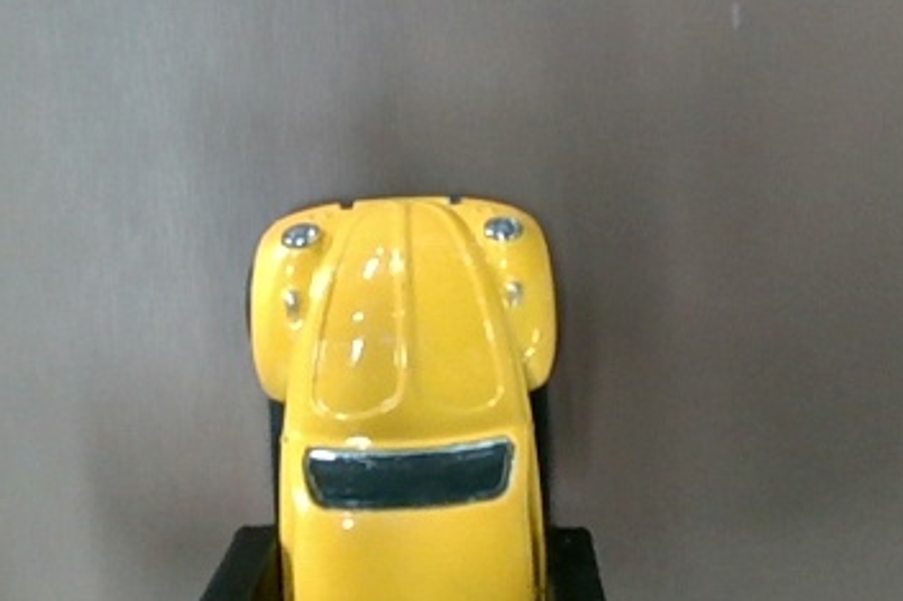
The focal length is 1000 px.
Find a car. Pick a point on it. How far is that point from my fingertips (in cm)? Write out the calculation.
Where the fingertips would meet: at (411, 580), depth: about 16.4 cm
Car: at (400, 310), depth: about 14.7 cm
Ahead = object depth - fingertip depth = 14.7 - 16.4 = -1.7 cm
Right of the fingertips: about 0.0 cm
Down from the fingertips: about -4.7 cm
Distance = sqrt(ahead^2 + right^2 + down^2) = sqrt((-1.7)^2 + 0.0^2 + (-4.7)^2) = 5.0 cm
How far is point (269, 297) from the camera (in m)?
0.151
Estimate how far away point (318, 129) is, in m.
0.165
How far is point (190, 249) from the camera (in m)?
0.164
